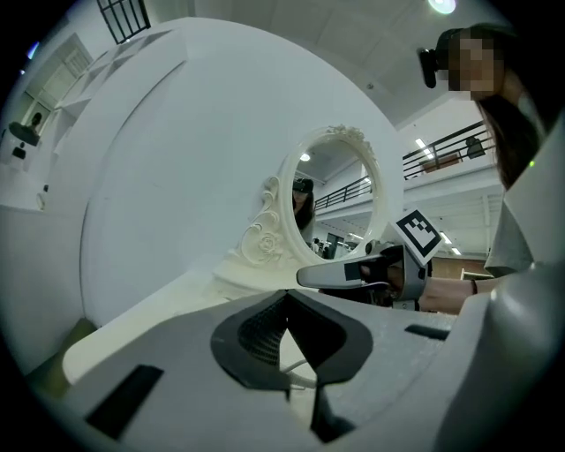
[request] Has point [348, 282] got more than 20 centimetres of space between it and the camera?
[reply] no
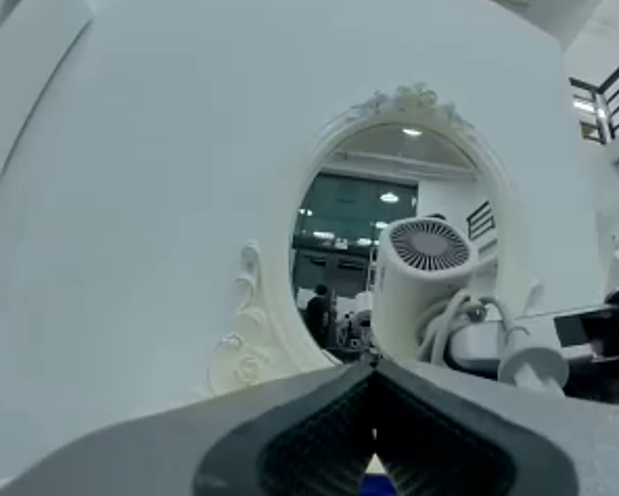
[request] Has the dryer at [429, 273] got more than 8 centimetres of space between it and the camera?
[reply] yes
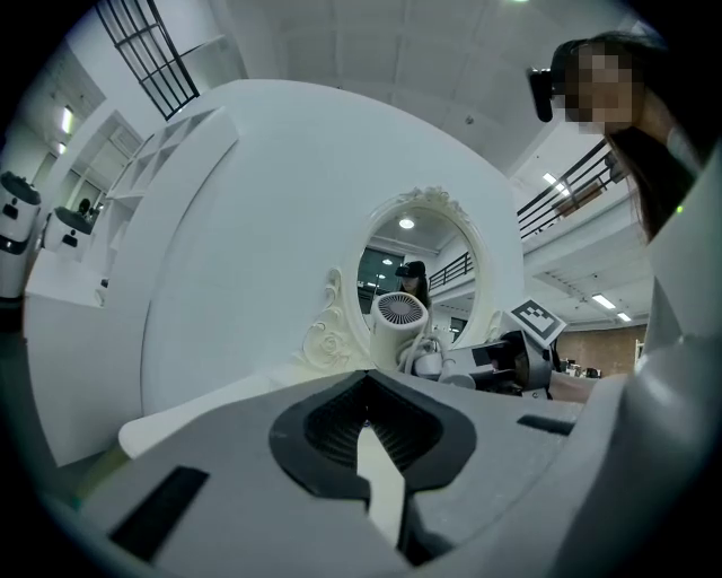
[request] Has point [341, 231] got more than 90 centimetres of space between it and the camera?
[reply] no
